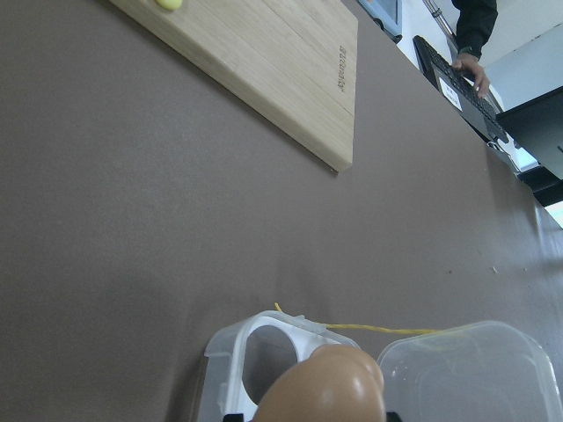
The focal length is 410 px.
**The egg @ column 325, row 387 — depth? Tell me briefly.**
14.4cm or so.

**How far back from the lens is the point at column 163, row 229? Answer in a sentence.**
Its depth is about 23.8cm.

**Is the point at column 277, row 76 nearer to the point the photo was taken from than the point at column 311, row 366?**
No

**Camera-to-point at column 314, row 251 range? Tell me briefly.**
Around 32.5cm.

